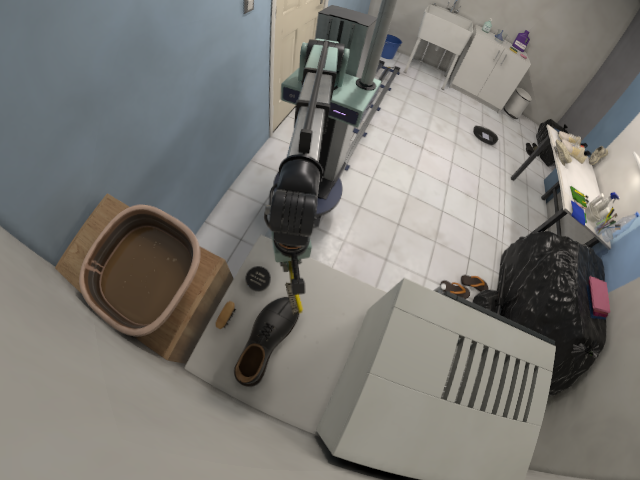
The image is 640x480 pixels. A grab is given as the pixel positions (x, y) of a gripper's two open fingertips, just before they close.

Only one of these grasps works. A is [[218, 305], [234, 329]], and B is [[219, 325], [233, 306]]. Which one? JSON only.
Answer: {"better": "A", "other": "too_narrow"}

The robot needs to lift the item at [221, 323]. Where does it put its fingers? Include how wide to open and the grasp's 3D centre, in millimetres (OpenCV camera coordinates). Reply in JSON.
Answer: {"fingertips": [[216, 311], [237, 321]], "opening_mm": 69, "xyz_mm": [-265, 217, 791]}

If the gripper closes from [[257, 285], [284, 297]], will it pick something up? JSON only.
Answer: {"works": false, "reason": "finger_hits_object"}

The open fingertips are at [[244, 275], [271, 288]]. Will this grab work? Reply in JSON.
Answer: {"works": true}

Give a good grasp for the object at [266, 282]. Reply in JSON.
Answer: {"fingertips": [[243, 278], [270, 288]]}

